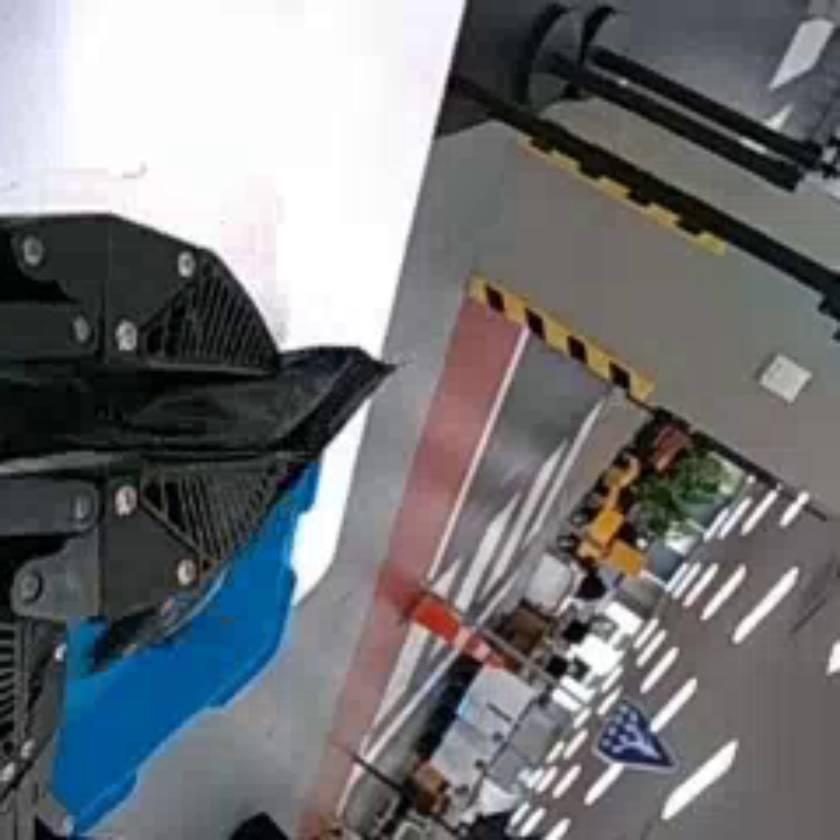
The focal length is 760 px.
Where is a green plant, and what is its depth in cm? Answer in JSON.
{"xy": [680, 488], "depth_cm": 845.9}
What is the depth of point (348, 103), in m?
0.483
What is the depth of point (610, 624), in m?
9.532
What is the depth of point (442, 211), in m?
2.416
